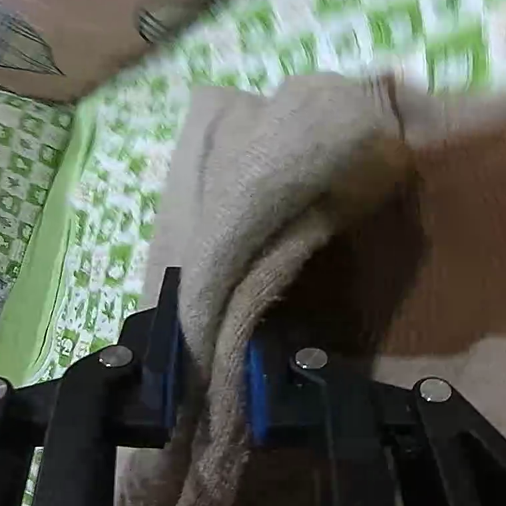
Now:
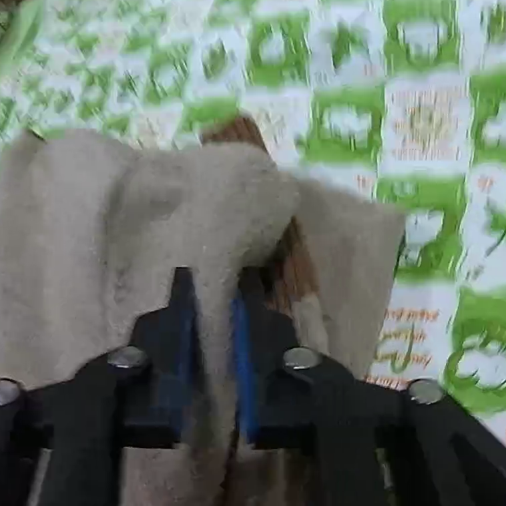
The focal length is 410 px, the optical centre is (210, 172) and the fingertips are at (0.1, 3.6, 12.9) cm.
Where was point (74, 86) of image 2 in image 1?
[133, 206]
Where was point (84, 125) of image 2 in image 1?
[144, 241]
